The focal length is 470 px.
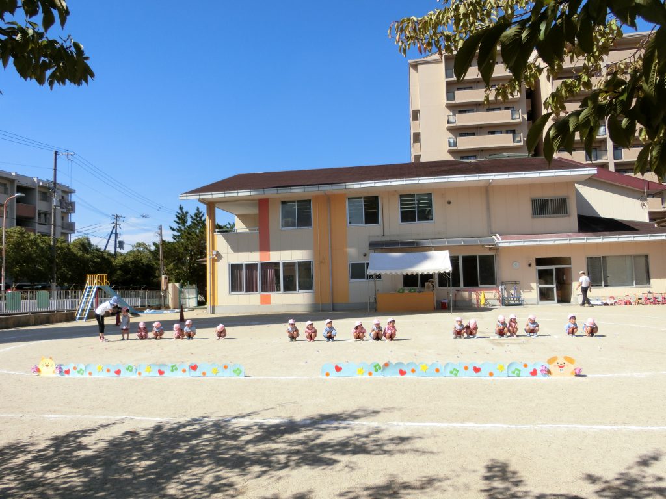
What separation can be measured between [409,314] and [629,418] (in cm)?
1523

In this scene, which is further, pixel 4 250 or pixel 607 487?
pixel 4 250

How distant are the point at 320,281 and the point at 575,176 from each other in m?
13.5

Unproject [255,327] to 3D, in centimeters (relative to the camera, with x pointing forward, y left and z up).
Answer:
(1709, 278, -283)

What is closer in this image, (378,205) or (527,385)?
(527,385)

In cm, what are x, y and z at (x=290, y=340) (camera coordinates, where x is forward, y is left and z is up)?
(1306, 117, -250)

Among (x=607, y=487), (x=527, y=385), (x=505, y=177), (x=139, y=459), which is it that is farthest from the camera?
(x=505, y=177)

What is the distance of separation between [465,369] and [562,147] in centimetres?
640

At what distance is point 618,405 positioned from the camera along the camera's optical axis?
5.95 meters

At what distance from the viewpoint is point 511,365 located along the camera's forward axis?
311 inches

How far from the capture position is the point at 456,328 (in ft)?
41.0

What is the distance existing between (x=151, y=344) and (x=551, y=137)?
13.3m

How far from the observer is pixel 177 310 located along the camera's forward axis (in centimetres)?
3438

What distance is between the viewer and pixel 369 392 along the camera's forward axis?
704 cm

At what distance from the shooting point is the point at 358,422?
5531mm

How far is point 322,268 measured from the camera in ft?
82.1

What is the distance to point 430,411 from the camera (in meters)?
5.91

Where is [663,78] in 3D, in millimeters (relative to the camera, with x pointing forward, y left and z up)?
(2047, -1426, 740)

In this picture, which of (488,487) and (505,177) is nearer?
(488,487)

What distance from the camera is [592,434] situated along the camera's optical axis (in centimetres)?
488

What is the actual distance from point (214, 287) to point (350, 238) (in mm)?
8101

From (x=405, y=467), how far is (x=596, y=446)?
1.93 meters

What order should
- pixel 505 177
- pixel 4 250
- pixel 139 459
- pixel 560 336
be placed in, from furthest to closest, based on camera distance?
pixel 4 250
pixel 505 177
pixel 560 336
pixel 139 459
